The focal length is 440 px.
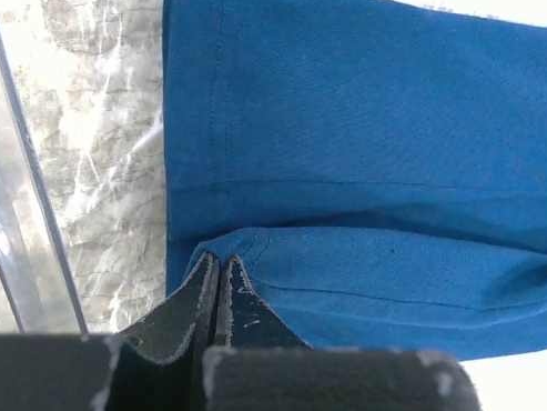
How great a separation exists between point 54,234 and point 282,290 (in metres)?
0.10

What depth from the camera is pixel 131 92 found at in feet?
0.54

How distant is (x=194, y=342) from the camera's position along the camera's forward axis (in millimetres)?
77

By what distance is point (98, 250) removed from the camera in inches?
7.00

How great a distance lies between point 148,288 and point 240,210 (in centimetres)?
5.5

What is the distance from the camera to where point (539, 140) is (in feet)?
0.82

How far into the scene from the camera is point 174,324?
0.276 ft

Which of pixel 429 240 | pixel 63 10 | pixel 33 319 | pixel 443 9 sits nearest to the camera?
pixel 63 10

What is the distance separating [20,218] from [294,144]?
11.6cm

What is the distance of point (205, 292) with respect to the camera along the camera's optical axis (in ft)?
0.34

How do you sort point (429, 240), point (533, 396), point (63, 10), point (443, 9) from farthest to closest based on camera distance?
point (533, 396) → point (429, 240) → point (443, 9) → point (63, 10)

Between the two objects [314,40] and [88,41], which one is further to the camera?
[314,40]

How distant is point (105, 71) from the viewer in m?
0.16

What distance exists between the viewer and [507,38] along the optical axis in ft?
0.73

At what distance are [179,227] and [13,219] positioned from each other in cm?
6.5

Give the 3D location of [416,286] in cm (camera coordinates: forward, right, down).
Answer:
(23.4, 7.5, 4.2)

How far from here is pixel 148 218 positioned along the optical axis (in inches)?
7.18

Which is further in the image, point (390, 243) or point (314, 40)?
point (390, 243)

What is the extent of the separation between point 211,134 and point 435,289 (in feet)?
0.49

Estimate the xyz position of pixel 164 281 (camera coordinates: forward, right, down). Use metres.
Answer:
(0.194, -0.050, 0.035)

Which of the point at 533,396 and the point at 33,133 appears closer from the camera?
the point at 33,133

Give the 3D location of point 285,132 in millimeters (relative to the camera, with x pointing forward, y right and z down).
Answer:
(189, 5, -31)

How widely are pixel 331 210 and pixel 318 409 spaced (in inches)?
7.24
